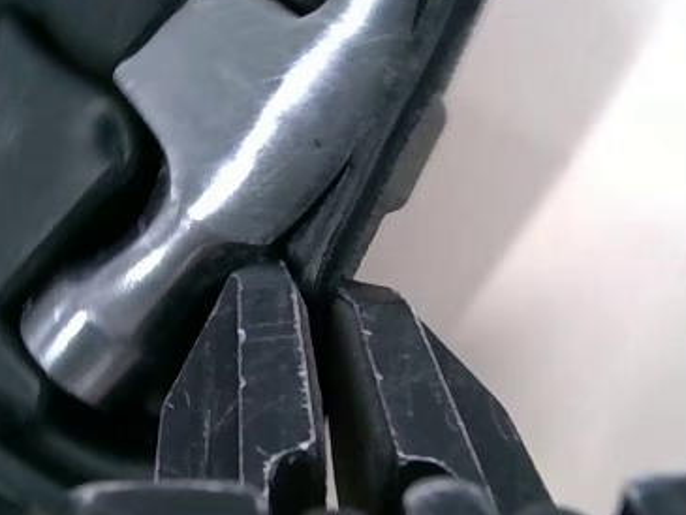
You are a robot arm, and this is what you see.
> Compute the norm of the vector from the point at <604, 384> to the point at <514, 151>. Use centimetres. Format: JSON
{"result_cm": 4.8}
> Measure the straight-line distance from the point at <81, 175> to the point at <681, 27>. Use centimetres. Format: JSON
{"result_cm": 13.0}
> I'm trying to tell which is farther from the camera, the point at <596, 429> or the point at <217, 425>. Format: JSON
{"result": "point at <596, 429>"}
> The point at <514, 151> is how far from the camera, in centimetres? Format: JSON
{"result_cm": 15.2}
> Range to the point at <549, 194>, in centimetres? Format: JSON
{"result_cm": 14.9}
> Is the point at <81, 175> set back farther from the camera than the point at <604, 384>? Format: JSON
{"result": false}
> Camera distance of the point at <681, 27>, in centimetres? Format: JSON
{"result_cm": 16.6}
